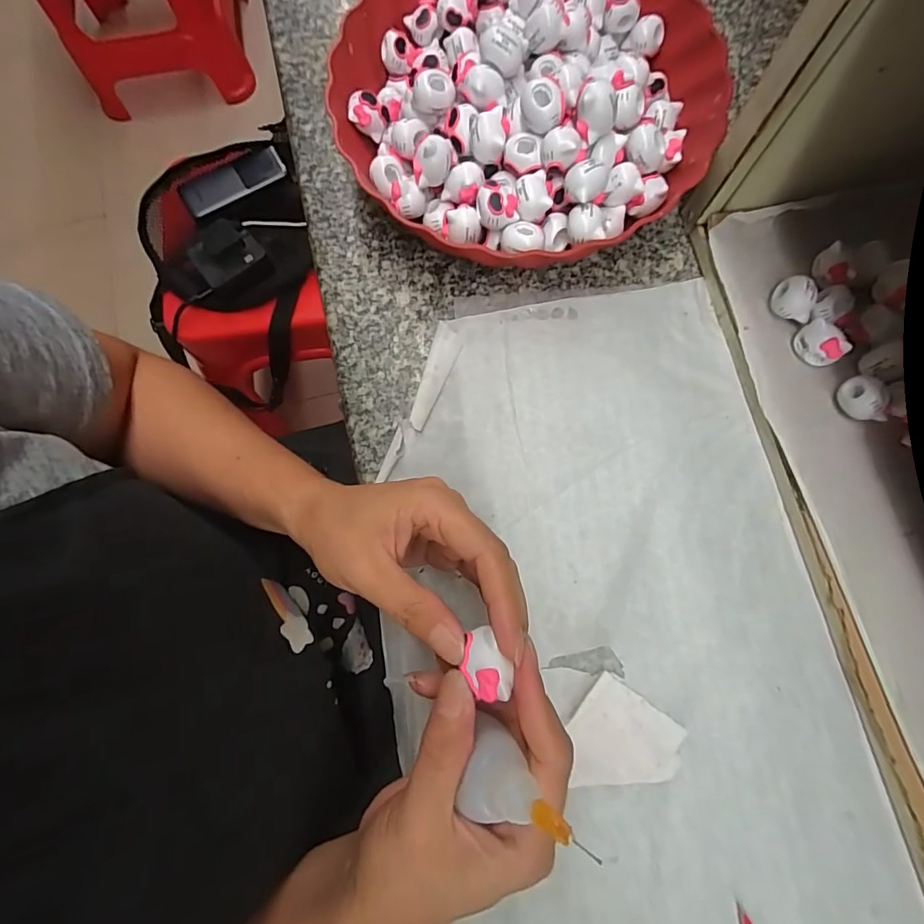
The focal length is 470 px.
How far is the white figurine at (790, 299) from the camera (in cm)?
27.5
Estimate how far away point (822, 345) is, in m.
0.261
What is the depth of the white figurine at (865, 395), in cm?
26.0
